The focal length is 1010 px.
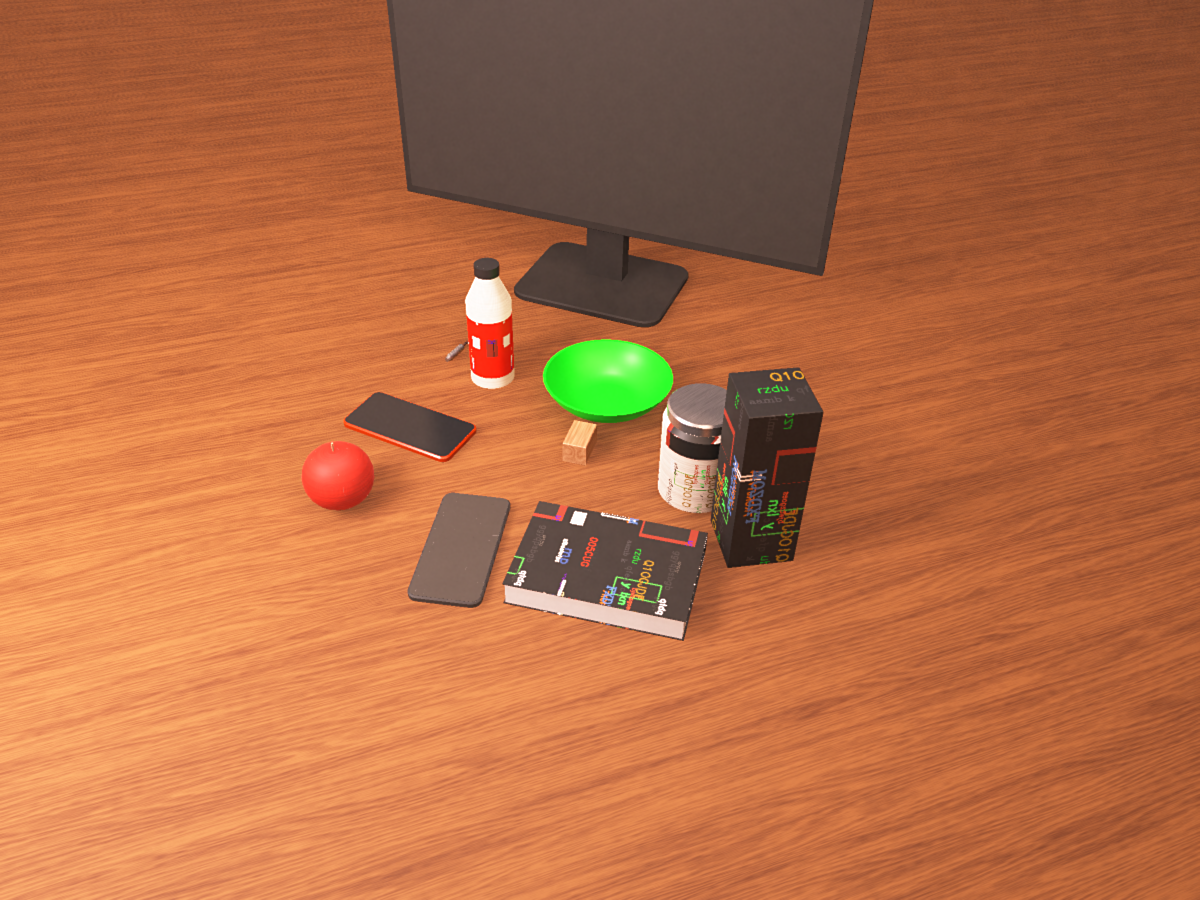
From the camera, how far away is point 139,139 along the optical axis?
182.2cm

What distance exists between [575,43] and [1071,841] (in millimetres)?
1017

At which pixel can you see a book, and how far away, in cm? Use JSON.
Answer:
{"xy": [607, 570], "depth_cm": 99.0}

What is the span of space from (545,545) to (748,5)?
2.154 feet

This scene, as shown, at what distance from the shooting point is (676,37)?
1203mm

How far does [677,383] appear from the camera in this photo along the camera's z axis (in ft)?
4.198

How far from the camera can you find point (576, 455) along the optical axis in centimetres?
114.7

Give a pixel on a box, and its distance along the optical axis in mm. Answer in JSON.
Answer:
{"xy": [764, 465], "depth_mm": 949}

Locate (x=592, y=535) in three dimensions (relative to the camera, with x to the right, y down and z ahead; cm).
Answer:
(-0.8, 8.7, 102.7)

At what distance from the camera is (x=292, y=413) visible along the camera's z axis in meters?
1.217

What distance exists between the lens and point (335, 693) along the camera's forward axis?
90.6 centimetres

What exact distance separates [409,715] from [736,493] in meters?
0.365

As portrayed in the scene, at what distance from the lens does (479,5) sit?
1271 millimetres

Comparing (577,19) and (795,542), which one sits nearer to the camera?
(795,542)

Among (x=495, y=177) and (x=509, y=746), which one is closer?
(x=509, y=746)

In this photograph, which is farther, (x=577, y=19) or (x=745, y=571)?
(x=577, y=19)

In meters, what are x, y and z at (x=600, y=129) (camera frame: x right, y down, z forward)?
(0.001, -0.416, 1.311)

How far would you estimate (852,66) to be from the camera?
1148mm

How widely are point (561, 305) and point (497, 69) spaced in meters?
0.318
